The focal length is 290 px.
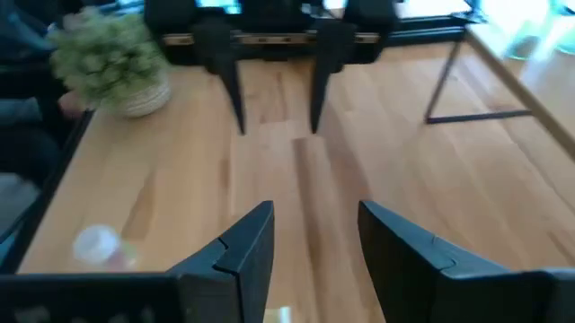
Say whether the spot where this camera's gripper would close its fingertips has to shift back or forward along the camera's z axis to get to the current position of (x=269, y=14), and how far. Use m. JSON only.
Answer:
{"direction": "forward", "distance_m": 0.112}

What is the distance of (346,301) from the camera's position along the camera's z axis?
11.23 inches

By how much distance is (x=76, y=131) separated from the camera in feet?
1.465

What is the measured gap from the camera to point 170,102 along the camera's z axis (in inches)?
19.08

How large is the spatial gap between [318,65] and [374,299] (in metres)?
0.227

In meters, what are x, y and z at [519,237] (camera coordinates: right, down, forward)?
(0.252, 0.084, 0.322)

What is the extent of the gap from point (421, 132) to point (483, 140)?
0.279 ft

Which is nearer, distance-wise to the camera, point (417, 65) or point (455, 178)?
point (455, 178)

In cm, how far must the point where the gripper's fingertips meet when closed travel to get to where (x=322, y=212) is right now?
24.4

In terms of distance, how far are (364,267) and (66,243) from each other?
337 mm

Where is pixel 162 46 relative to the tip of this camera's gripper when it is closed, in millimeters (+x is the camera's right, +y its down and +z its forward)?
(-116, -111, 123)

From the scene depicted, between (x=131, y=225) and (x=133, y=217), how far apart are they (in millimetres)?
11

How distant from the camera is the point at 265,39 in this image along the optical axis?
0.732 feet

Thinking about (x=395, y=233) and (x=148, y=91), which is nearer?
(x=395, y=233)

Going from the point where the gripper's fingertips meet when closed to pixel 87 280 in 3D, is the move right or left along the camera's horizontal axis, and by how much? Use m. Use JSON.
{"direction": "left", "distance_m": 0.035}

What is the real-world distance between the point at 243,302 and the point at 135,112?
456mm

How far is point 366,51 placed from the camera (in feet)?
0.778

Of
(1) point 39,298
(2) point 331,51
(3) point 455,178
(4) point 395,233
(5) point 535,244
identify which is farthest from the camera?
(3) point 455,178

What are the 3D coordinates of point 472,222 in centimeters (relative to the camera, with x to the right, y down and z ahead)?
(20.7, 7.0, 33.5)

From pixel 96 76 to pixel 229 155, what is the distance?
195 mm

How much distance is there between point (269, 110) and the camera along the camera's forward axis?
0.465 metres

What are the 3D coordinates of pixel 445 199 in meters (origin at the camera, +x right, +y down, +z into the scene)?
(0.185, 0.046, 0.354)

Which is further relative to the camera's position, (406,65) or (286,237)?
(406,65)

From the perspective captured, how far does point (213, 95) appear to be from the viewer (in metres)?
0.494

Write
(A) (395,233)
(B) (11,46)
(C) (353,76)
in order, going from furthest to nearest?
(B) (11,46), (C) (353,76), (A) (395,233)

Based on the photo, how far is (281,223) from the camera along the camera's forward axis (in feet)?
1.117

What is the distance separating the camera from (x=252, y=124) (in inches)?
17.58
